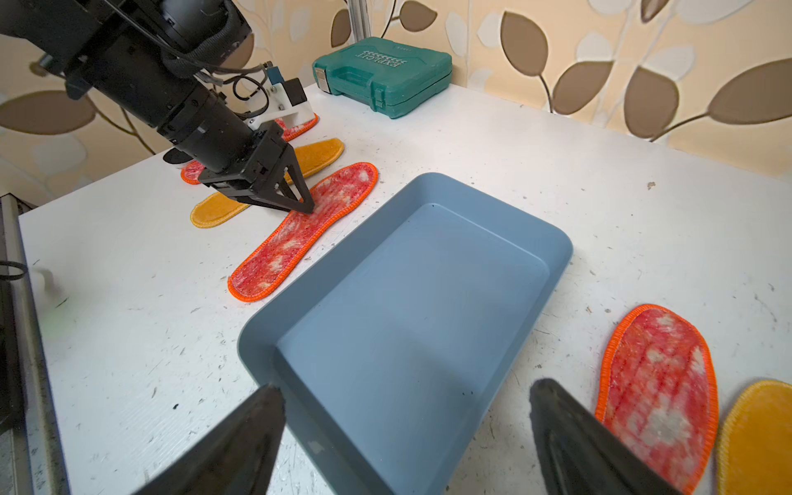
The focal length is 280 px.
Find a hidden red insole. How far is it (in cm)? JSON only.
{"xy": [339, 193], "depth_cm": 39.3}
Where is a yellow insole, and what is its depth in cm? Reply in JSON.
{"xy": [218, 208], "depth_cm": 39.2}
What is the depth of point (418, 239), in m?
0.33
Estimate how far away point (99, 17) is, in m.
0.19
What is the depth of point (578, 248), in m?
0.31
